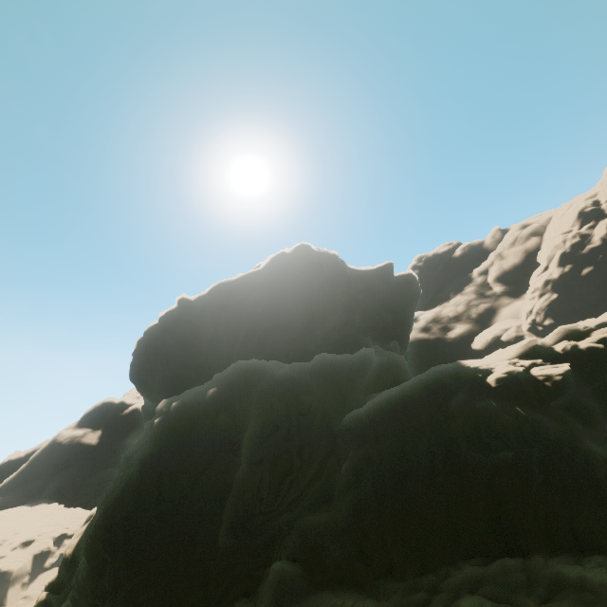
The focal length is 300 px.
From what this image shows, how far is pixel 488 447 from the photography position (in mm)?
15789

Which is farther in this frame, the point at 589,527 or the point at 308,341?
the point at 308,341

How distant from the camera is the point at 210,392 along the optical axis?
21.2m

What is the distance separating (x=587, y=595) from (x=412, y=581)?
679 centimetres

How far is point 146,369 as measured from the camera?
1829 inches

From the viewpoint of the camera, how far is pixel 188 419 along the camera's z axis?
20.3m

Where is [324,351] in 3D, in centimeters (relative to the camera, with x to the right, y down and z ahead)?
(296, 663, 4203)

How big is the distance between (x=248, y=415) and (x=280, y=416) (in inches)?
115

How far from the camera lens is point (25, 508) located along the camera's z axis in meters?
72.7

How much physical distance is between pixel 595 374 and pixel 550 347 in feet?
8.34

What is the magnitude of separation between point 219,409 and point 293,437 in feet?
17.9

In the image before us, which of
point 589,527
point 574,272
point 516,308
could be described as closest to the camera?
point 589,527

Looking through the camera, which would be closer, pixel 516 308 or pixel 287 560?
pixel 287 560

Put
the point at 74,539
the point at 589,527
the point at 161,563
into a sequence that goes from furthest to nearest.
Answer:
1. the point at 74,539
2. the point at 161,563
3. the point at 589,527

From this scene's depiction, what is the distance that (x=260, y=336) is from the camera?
125 feet

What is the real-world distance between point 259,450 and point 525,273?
83.8 meters

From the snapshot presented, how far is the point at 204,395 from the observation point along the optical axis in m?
21.5

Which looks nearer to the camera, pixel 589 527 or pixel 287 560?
pixel 589 527

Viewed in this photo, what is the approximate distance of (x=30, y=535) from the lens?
59.8m

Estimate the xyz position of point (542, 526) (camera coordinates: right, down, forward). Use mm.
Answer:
(10653, 9975, 13555)

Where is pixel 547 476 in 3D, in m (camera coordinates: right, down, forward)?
(11.83, 8.39, 14.70)

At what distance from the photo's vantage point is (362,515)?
1700 centimetres

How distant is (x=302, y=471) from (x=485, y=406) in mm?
11579
